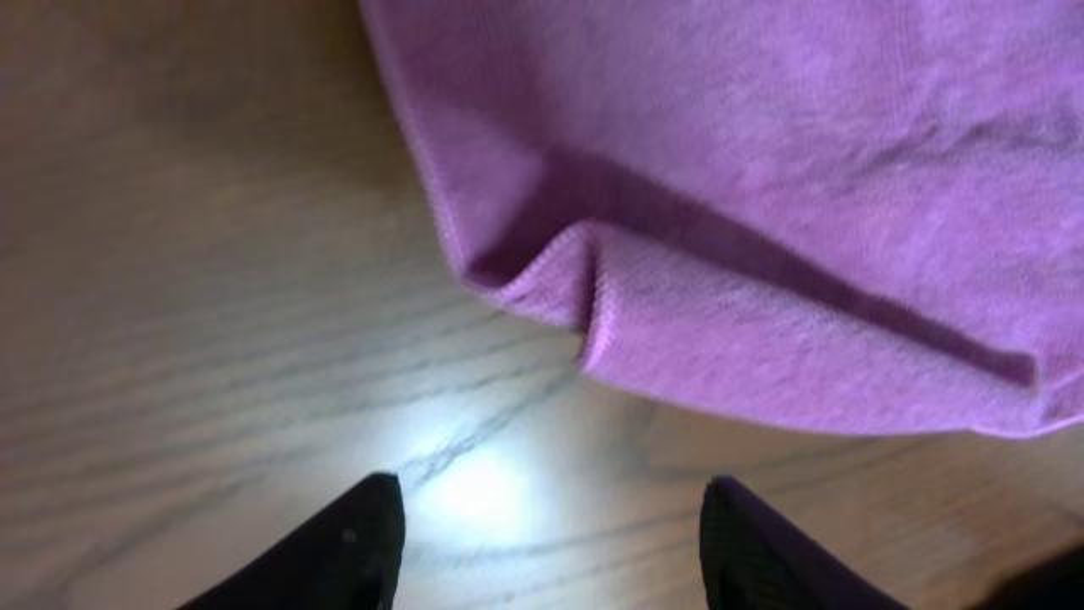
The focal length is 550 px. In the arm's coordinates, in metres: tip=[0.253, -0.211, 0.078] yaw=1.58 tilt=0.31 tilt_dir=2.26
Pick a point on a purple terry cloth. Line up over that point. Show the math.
Purple terry cloth: at (754, 185)
Where the gripper would land: (476, 340)
Offset right in the image ~ 0.094 m
Offset up in the image ~ 0.049 m
Image right, in the arm's axes = (cos(yaw), sin(yaw)) = (cos(1.58), sin(1.58)) = (-0.009, 1.000)
Image up, in the arm's axes = (-sin(yaw), cos(yaw)) = (-1.000, -0.009)
Move = offset right * image right + offset up * image up = 0.094 * (-0.009, 1.000) + 0.049 * (-1.000, -0.009) = (-0.050, 0.094) m
Target = tip + move = (0.253, -0.211) + (-0.050, 0.094) = (0.203, -0.117) m
Length of the move = sqrt((-0.050)**2 + 0.094**2) = 0.106 m
Already lined up (within 0.02 m)? 0.106 >= 0.02, so no
